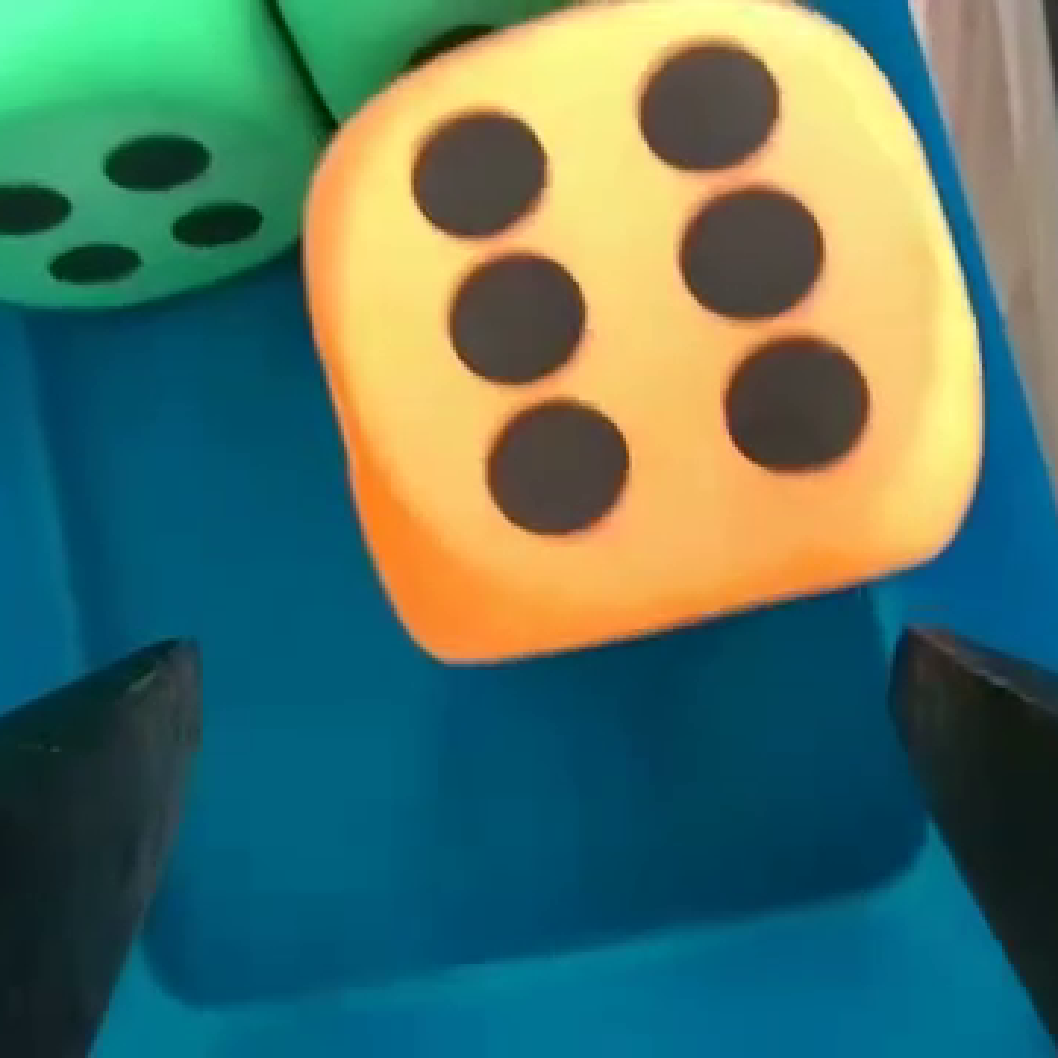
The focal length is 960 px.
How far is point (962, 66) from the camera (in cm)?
19.3
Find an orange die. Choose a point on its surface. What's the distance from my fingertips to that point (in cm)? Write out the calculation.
Where the fingertips would meet: pixel (572, 685), depth ≈ 10.9 cm
Orange die: pixel (648, 324), depth ≈ 11.5 cm
Ahead = object depth − fingertip depth = 11.5 − 10.9 = 0.6 cm
Right of the fingertips ≈ 1.0 cm
Down from the fingertips ≈ -4.2 cm
Total distance = √(ahead² + right² + down²) = √(0.6² + 1.0² + (-4.2)²) = 4.4 cm
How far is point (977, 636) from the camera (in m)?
0.156
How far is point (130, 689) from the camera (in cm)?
8.9
